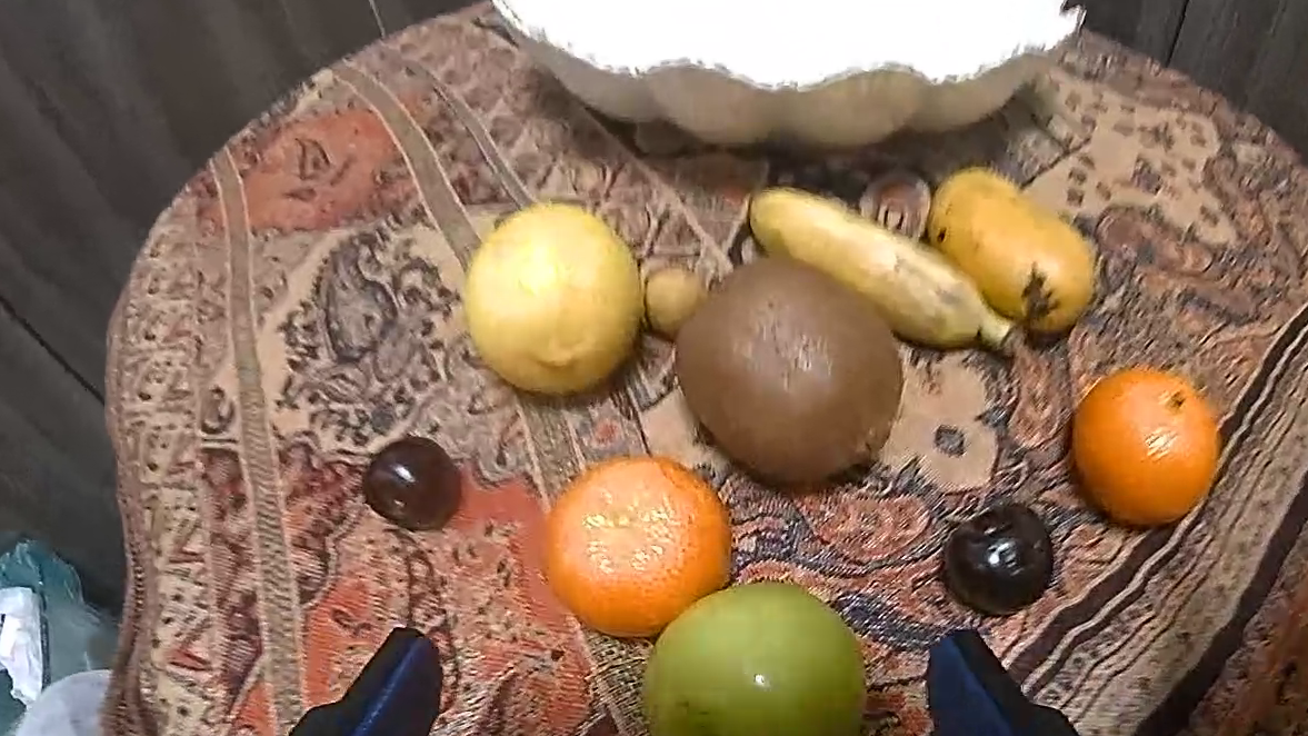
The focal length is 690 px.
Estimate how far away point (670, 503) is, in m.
0.160
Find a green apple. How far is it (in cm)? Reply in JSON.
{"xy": [756, 676], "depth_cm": 12.8}
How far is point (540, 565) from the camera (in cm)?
18.7
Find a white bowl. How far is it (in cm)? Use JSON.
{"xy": [744, 13], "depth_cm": 33.5}
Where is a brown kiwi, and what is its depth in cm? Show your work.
Pixel: (787, 360)
Edge pixels: (713, 294), (874, 455)
Apparent size = √((874 - 713)² + (455 - 294)²) = 228 px
Physical size ≈ 5.9 cm
Depth = focal length · physical size / apparent size = 690 · 5.9 / 228 = 17.9 cm
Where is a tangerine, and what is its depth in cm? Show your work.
Pixel: (638, 536)
Edge pixels: (558, 597), (712, 488)
Apparent size = √((712 - 558)² + (597 - 488)²) = 189 px
Physical size ≈ 4.5 cm
Depth = focal length · physical size / apparent size = 690 · 4.5 / 189 = 16.4 cm
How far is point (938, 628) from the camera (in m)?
0.169
